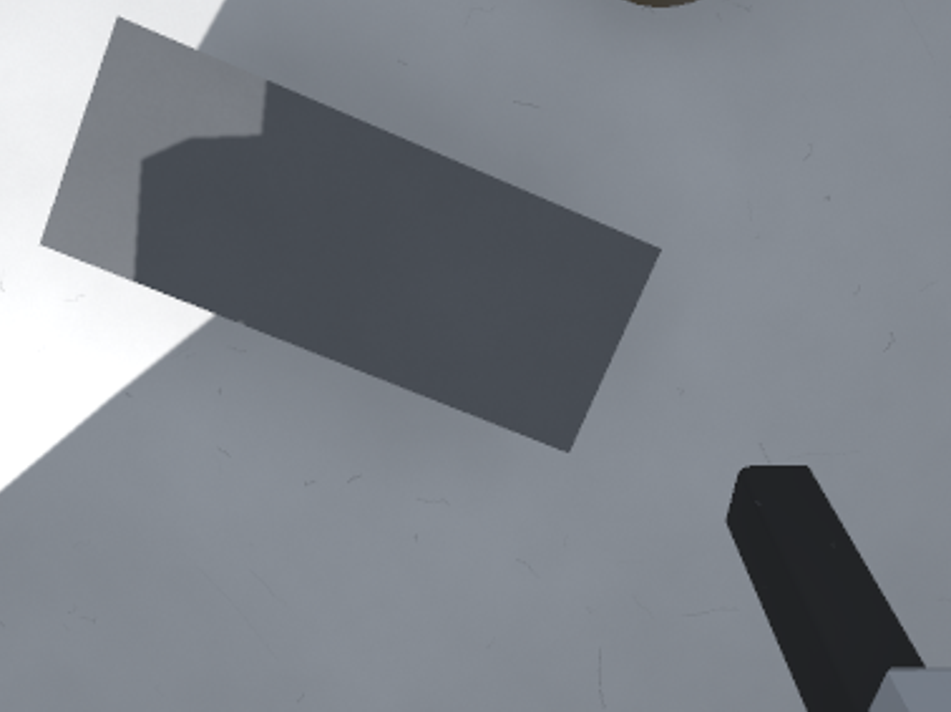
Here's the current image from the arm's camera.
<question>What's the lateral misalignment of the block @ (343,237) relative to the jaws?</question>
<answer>Left by 0.4cm</answer>
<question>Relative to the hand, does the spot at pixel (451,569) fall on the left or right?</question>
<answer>Right</answer>
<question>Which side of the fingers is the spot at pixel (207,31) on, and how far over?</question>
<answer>Left by 3.8cm</answer>
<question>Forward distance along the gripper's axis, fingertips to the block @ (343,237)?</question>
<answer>Roughly 5.8cm</answer>
